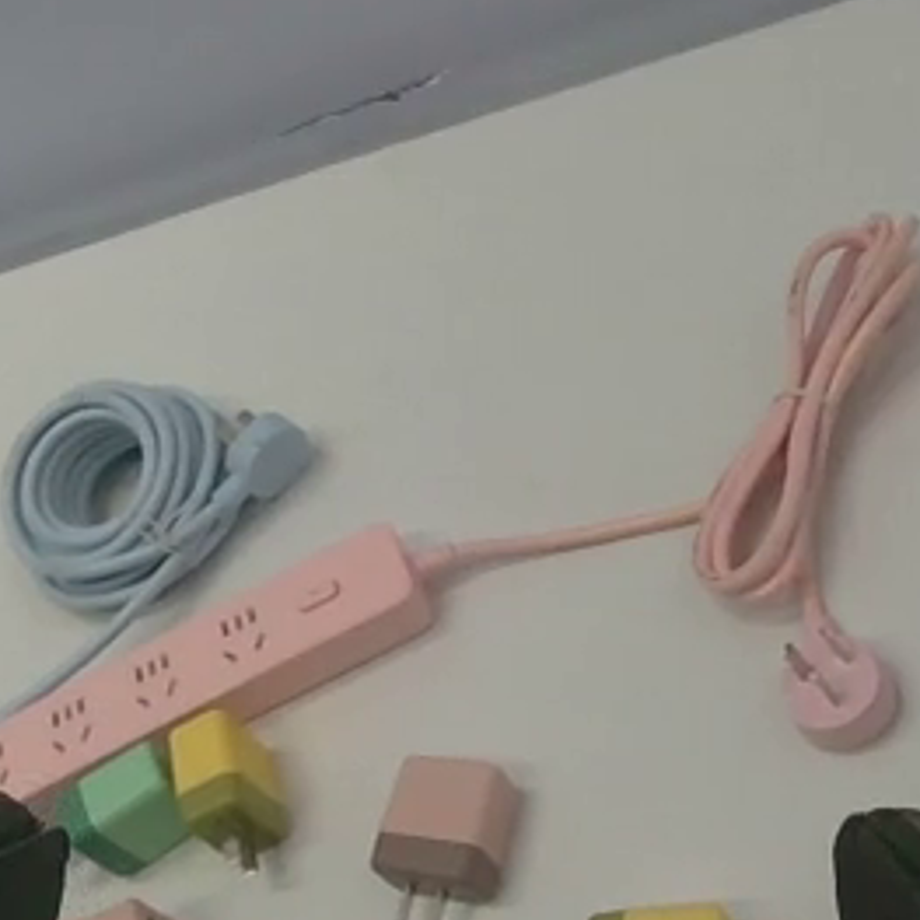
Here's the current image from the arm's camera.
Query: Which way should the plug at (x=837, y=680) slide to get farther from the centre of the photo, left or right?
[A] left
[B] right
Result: B
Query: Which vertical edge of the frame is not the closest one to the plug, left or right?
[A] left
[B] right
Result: A
